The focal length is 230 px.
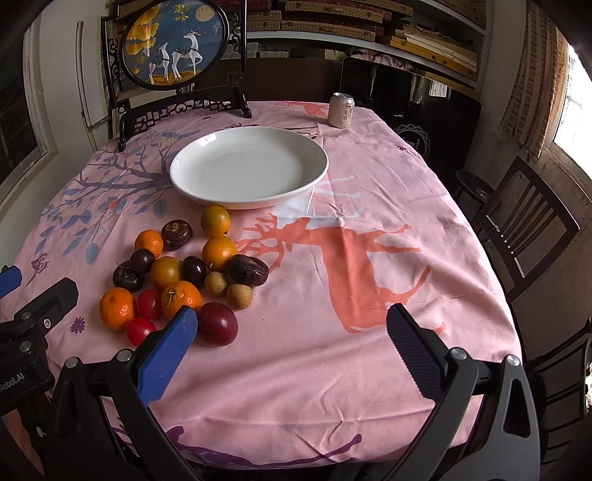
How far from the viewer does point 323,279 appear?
23.9cm

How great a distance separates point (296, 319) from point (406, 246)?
164mm

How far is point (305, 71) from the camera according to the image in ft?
3.269

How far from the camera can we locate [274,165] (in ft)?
1.239

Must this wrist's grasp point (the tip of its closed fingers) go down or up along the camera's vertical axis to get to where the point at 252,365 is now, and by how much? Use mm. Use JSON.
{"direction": "down", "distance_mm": 70}

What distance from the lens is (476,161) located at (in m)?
1.099

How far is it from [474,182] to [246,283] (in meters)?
1.507

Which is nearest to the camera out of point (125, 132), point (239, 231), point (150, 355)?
point (150, 355)

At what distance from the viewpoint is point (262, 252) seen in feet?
0.851

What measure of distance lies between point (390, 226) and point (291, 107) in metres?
0.564

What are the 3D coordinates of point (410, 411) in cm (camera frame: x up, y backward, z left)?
(-14.9, -13.8, -10.3)

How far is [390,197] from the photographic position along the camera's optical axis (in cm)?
34.1

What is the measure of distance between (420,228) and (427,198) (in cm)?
8.7

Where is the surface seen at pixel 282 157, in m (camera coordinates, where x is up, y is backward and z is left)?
(0.153, -0.395, 0.020)

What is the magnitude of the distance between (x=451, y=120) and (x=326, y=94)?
32.58 inches

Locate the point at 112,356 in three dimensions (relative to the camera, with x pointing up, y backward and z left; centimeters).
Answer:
(-11.4, -15.1, 17.9)

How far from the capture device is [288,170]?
0.368 metres

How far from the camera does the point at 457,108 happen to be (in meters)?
0.980

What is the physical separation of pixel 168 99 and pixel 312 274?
24.55 inches

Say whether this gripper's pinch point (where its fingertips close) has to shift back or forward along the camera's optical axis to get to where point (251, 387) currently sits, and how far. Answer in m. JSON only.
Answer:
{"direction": "forward", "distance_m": 0.025}

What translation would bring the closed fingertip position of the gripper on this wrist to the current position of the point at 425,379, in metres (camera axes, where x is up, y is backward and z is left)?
(-0.015, 0.066, -0.048)

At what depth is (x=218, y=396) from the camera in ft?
0.476

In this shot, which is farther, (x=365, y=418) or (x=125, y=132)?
(x=125, y=132)

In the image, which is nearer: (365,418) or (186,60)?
(365,418)

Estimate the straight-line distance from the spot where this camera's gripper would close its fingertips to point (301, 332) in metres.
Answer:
0.085

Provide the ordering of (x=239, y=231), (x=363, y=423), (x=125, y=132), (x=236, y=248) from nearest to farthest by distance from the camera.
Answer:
(x=363, y=423), (x=236, y=248), (x=239, y=231), (x=125, y=132)

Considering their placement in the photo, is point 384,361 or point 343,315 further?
point 343,315
